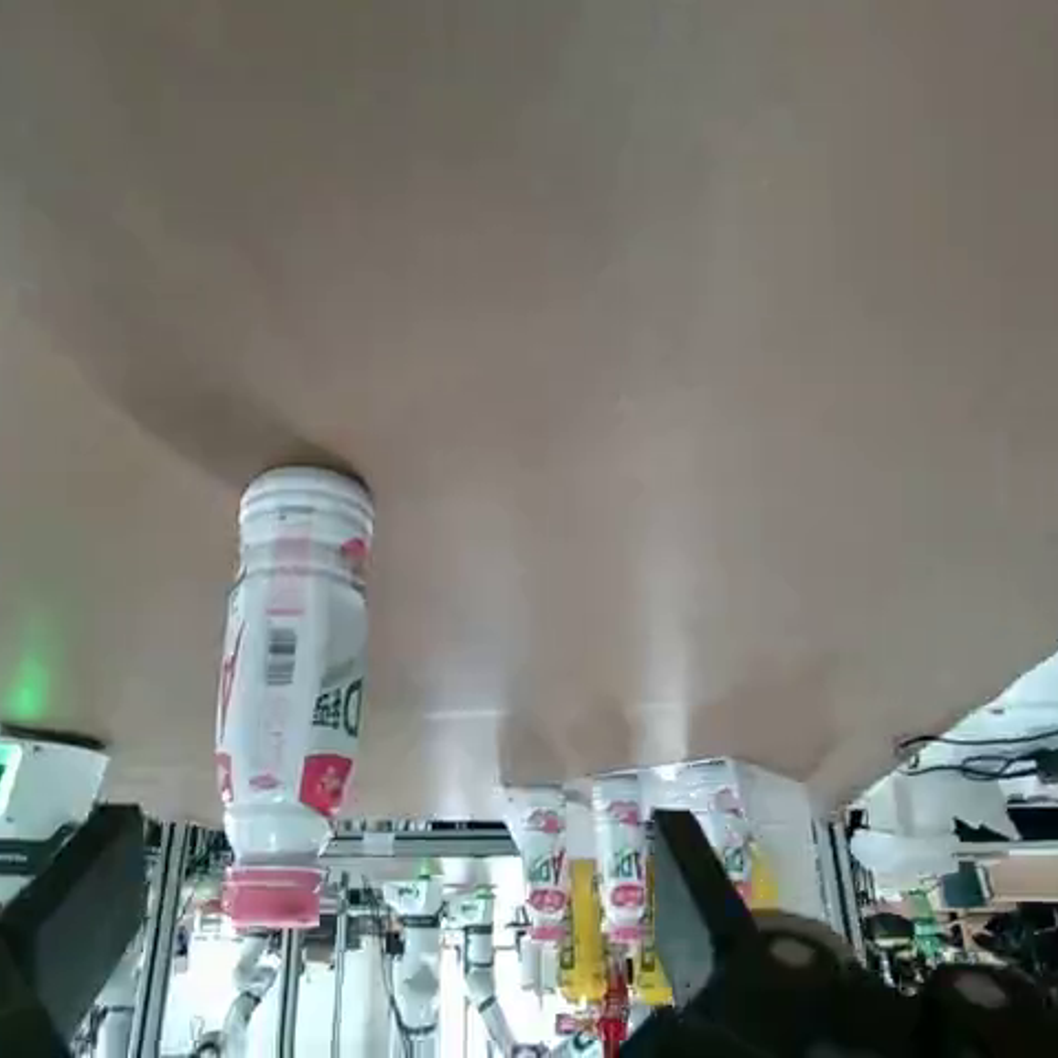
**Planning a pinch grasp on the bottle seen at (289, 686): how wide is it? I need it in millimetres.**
Something like 61 mm.

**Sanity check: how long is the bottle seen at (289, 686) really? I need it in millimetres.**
My estimate is 202 mm.

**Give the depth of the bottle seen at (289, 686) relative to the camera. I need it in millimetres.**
362 mm.

